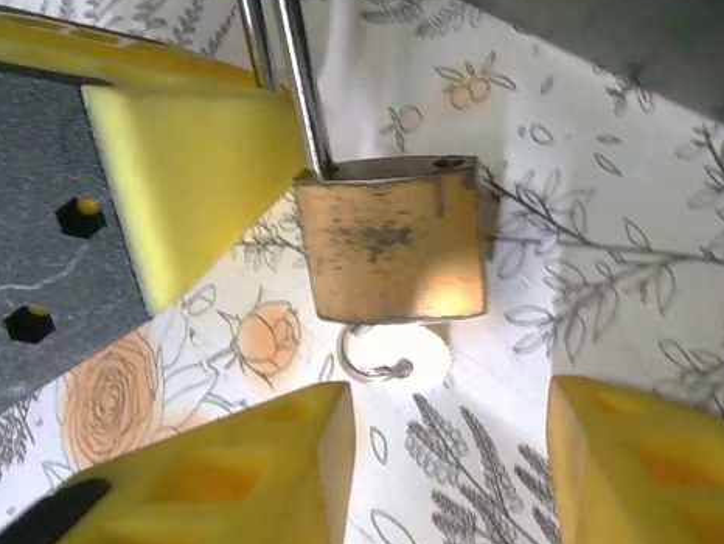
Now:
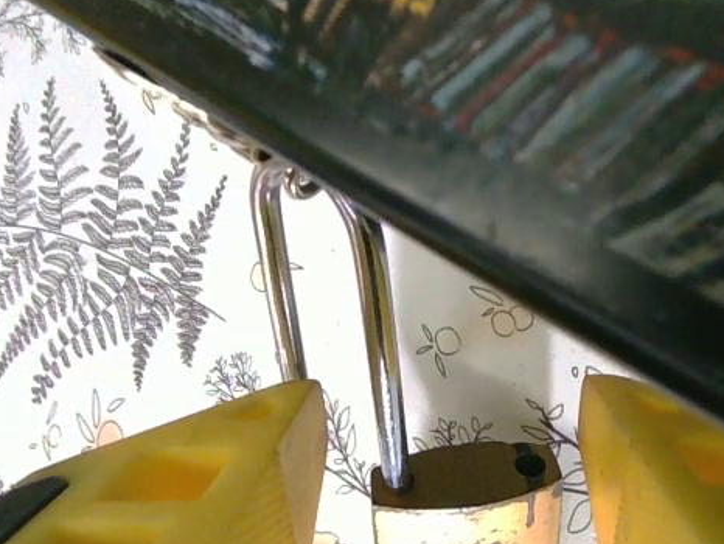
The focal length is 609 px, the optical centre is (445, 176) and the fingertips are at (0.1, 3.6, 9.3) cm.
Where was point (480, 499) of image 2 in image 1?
[390, 176]
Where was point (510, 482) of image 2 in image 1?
[423, 169]
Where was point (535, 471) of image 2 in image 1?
[450, 165]
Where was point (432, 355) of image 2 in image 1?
[394, 133]
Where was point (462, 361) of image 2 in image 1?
[420, 135]
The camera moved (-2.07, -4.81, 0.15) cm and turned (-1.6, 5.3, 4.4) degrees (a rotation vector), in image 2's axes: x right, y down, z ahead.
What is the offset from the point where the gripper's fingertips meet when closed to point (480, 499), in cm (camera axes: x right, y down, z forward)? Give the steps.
Same point in image 1: (390, 176)
Lens distortion: small
Without the rotation = (390, 176) rotated by (1.6, -5.3, -4.4) degrees = (332, 165)
Shift in y = 165 - 499 = -334 px
Pixels from centre = 165 - 176 = -11 px
Depth = (focal length · move down - pixels from centre · move ahead) / shift = (609 · (-4.81) - (-11) · 0.15) / (-334) = (-2929.29 - (-1.65)) / (-334) = -2927.64 / (-334) = 8.8 cm
Right of the camera = (x - centre x) · depth / focal length = (480 - 445) · 8.8 / 609 = 0.5 cm
Down from the camera = (y - centre y) · depth / focal length = (499 - 176) · 8.8 / 609 = 4.7 cm
From the fingertips = (right, down, depth) - fingertips = (0.5, 4.7, 8.8) - (0.1, 3.6, 9.3) = (0.4, 1.1, -0.5) cm
Between the fingers? yes
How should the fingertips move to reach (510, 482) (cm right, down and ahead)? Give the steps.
Same point in image 1: (423, 169)
Lens distortion: small
Without the rotation = (423, 169) rotated by (1.6, -5.3, -4.4) degrees = (365, 156)
Shift in y = 156 - 482 = -326 px
Pixels from centre = 156 - 176 = -20 px
Depth = (focal length · move down - pixels from centre · move ahead) / shift = (609 · (-4.81) - (-20) · 0.15) / (-326) = (-2929.29 - (-3)) / (-326) = -2926.29 / (-326) = 9.0 cm
Right of the camera = (x - centre x) · depth / focal length = (510 - 445) · 9.0 / 609 = 1.0 cm
Down from the camera = (y - centre y) · depth / focal length = (482 - 176) · 9.0 / 609 = 4.5 cm
From the fingertips = (right, down, depth) - fingertips = (1.0, 4.5, 9.0) - (0.1, 3.6, 9.3) = (0.9, 0.9, -0.3) cm
Between the fingers? yes
